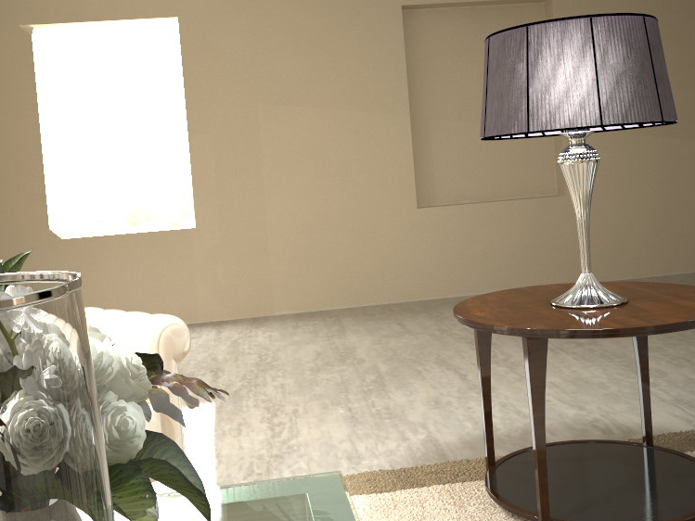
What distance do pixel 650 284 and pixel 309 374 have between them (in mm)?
1799

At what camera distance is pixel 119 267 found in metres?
5.17

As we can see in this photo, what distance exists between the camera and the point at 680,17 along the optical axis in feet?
18.2

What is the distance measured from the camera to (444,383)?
3.37 metres

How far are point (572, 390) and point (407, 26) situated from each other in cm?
312

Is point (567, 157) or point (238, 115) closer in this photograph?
point (567, 157)

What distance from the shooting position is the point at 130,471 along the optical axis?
3.54 feet

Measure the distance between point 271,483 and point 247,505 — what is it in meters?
0.28

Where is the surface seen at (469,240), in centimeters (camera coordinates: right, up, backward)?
(81, 13, -547)

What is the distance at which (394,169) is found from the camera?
17.6 ft

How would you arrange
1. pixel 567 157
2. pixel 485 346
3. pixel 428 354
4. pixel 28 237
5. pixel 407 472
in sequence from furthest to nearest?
pixel 28 237 > pixel 428 354 > pixel 407 472 > pixel 485 346 > pixel 567 157

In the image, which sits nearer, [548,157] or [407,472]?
[407,472]

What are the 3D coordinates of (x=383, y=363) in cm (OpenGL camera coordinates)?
(16, -47, -378)

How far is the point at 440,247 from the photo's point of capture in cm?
545

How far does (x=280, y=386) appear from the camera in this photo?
3.53 m

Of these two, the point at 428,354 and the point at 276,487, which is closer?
the point at 428,354

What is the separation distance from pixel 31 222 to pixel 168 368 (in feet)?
11.1

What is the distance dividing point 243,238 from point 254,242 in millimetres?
75

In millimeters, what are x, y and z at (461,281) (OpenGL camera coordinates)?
(759, -136, -5493)

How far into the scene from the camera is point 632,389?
3.07 meters

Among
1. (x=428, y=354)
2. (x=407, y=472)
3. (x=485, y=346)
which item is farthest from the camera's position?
(x=428, y=354)

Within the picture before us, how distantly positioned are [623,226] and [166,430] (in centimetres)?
427

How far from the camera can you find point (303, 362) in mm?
3928
